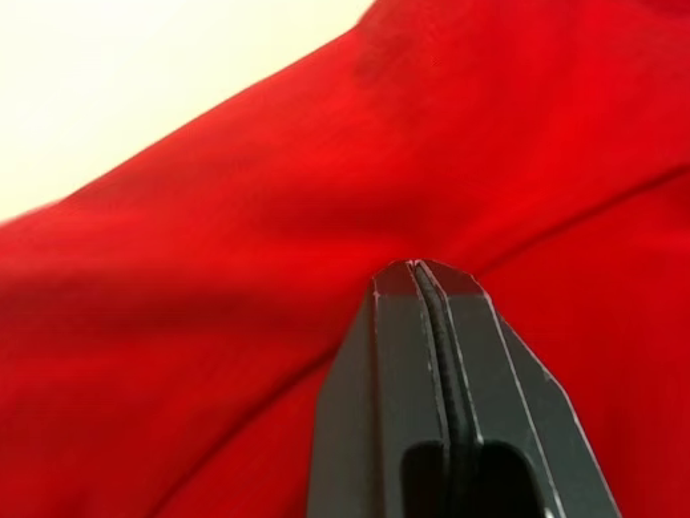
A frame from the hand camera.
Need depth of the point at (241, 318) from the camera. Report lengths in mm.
91 mm.

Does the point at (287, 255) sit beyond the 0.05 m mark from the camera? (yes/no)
Yes.

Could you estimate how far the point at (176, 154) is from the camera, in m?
0.107 m.

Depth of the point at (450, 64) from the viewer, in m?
0.114 m.

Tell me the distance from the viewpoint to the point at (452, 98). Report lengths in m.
0.112 m.

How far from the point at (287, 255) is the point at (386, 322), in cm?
3.1 cm.

